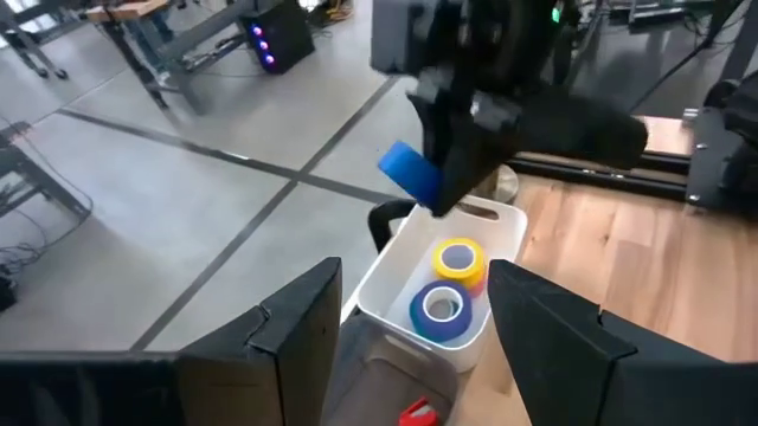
Along the gripper's pointing direction, how far is the fingertip plane from the white bin at pixel x=400, y=272? Answer in cm. Return JSON. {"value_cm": 34.2}
Is the yellow tape roll at pixel x=458, y=262 beyond where the jaws end up after a 26 cm advance along their pointing direction? Return JSON. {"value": true}
Looking at the image, how far left or right of the fingertips is the yellow tape roll at pixel x=458, y=262? Answer in cm. Return JSON. Positive means left. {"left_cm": -8.2}
